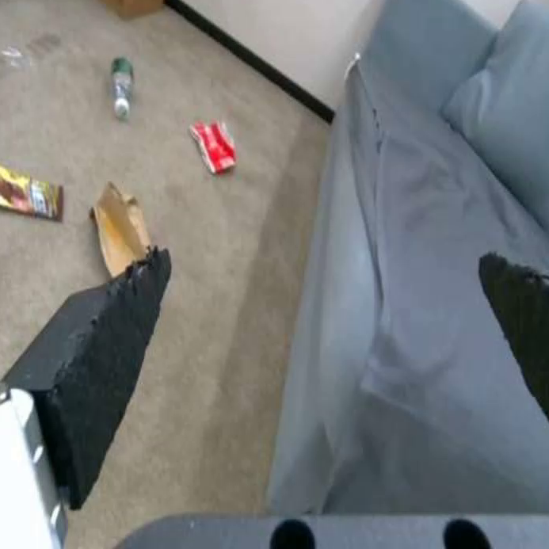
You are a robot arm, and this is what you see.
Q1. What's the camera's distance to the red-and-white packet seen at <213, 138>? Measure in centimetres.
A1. 105.8 cm.

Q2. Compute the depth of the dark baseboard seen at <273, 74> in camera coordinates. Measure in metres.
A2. I'd estimate 1.721 m.

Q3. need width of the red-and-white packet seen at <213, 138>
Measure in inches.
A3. Looks like 3.7 in.

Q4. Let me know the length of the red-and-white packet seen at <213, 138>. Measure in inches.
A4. 5.7 in end to end.

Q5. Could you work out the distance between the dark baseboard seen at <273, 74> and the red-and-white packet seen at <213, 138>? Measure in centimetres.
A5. 77.2 cm or so.

